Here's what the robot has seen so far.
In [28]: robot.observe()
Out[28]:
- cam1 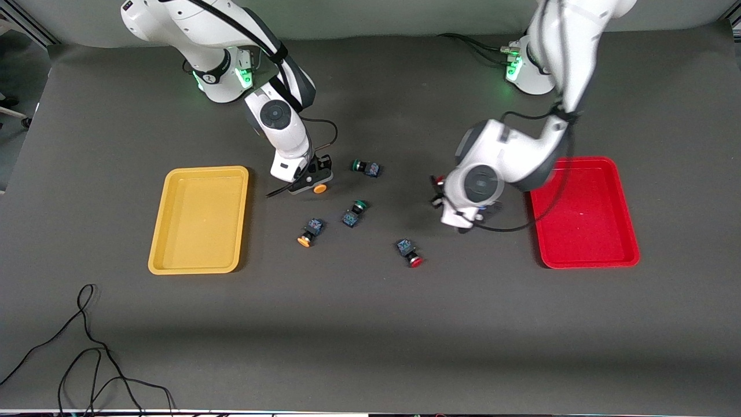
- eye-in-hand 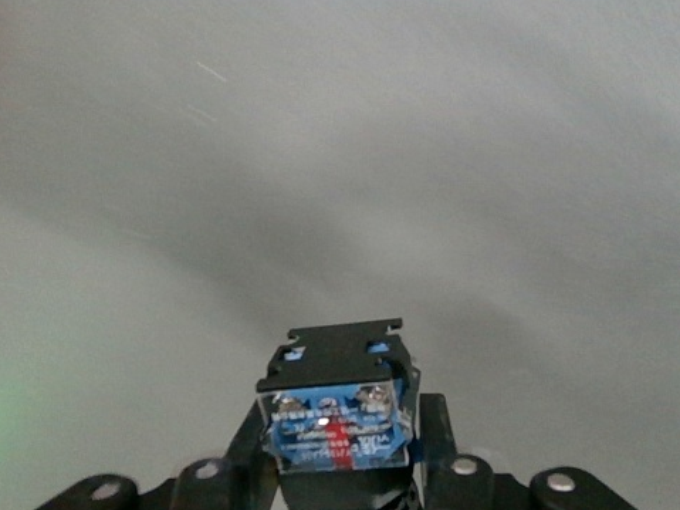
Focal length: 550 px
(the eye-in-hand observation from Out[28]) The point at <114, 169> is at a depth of 24.5cm.
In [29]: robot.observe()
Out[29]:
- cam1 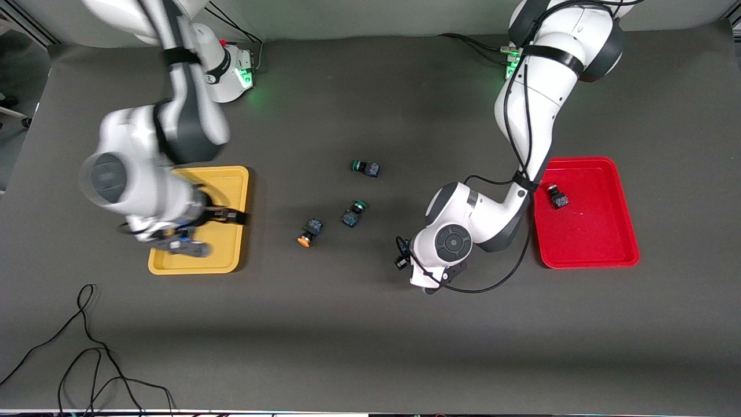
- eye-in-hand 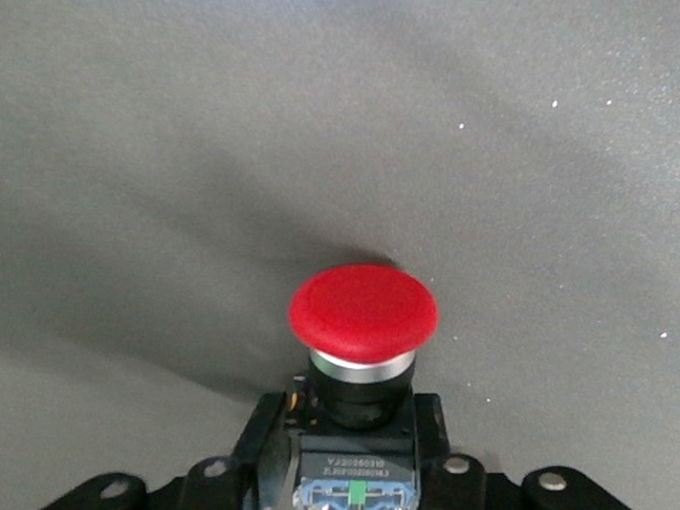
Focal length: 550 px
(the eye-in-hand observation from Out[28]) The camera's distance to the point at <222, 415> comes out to 30.1cm.
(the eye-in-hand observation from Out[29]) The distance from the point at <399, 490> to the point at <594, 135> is 10.9cm.
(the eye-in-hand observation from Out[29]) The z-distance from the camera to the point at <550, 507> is 10.0cm.
